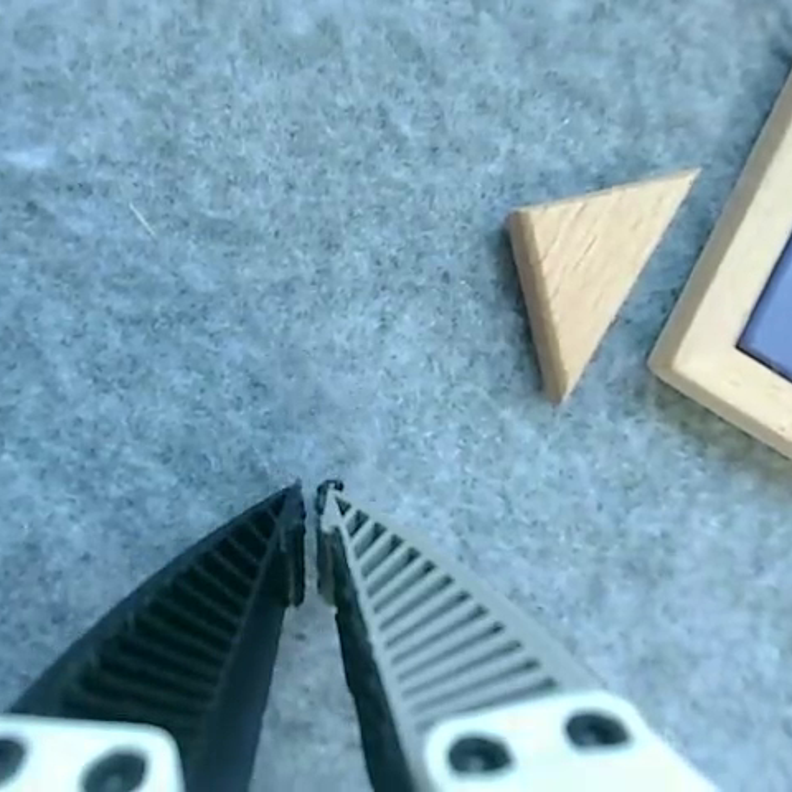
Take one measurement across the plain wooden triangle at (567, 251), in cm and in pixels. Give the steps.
Actual size ≈ 2.4 cm
Edge pixels: (510, 218), (630, 288)
Size in the image = √((630 − 510)² + (288 − 218)²) = 139 px
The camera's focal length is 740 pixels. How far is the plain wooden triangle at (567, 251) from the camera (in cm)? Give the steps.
Depth = focal length × actual size / size in the image = 740 × 2.4 / 139 = 12.8 cm
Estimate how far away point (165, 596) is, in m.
0.099
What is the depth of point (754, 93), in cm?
14.3
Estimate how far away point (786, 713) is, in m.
0.144
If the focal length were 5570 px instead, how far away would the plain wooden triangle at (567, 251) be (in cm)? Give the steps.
Depth = focal length × actual size / size in the image = 5570 × 2.4 / 139 = 96.2 cm
